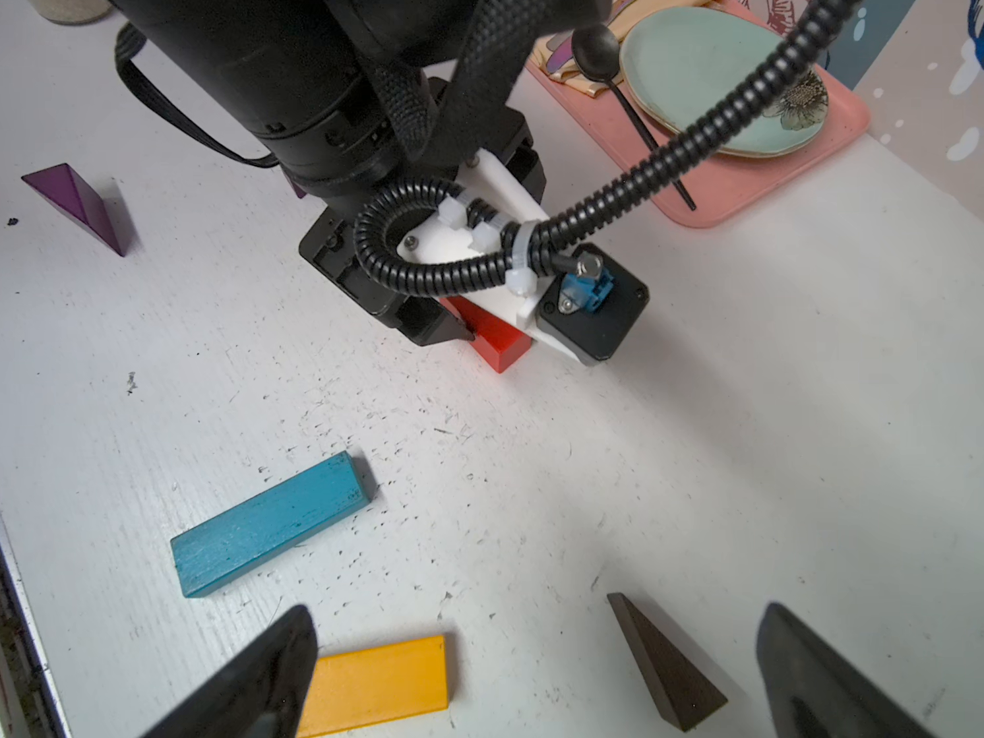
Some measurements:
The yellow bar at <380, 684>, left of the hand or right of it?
left
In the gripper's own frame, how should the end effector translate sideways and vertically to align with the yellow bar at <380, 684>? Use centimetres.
left: 7.5; down: 12.5
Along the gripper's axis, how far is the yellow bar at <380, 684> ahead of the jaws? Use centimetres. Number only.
6.2
